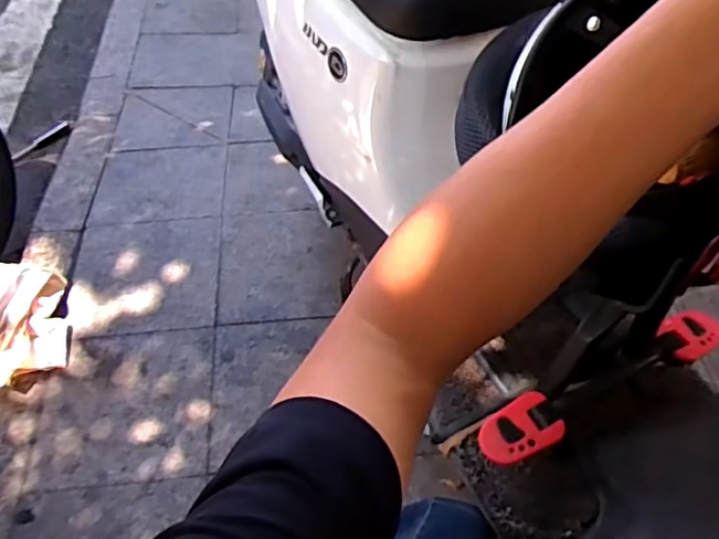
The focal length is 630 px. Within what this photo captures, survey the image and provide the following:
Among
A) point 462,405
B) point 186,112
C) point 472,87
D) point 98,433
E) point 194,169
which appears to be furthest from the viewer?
point 186,112

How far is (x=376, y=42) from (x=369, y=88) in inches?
2.41

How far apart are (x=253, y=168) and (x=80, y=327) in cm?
55.7

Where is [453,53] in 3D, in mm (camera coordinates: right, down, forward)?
(101, -231, 686)

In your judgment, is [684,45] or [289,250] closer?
[684,45]

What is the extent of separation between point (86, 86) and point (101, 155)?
333mm

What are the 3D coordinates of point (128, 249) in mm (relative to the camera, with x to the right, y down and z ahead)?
(-471, -41, 1286)

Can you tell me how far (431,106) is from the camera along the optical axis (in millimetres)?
733

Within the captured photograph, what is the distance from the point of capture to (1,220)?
1339 millimetres

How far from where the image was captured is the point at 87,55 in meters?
1.825

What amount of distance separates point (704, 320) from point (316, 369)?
62.8cm

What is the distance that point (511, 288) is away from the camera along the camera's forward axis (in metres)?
0.312

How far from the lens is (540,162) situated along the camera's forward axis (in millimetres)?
281

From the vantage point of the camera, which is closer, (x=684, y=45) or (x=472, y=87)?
(x=684, y=45)

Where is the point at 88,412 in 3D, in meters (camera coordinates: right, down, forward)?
(-0.460, 0.244, 1.056)

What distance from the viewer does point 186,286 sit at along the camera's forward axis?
48.85 inches

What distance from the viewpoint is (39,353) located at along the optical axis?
113.1 centimetres

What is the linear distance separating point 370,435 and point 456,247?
9.8 cm

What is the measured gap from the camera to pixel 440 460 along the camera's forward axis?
99.6 cm

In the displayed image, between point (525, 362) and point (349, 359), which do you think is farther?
point (525, 362)

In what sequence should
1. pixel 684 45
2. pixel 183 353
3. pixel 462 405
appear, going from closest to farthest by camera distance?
pixel 684 45 < pixel 462 405 < pixel 183 353

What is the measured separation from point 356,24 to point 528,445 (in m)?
0.493

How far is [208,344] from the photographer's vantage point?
3.788 feet
